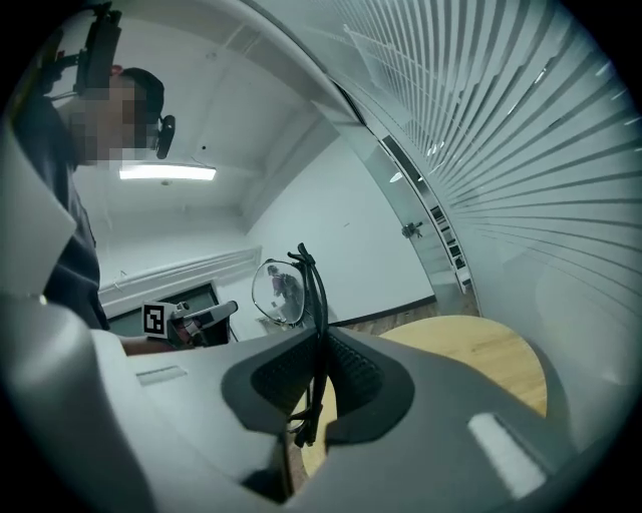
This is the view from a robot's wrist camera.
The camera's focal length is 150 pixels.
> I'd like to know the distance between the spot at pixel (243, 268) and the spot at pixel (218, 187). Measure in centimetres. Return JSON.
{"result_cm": 169}
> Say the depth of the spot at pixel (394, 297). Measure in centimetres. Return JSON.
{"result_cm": 181}
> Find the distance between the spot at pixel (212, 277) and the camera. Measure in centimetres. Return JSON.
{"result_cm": 246}
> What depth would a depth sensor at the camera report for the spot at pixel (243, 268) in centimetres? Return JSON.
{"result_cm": 297}
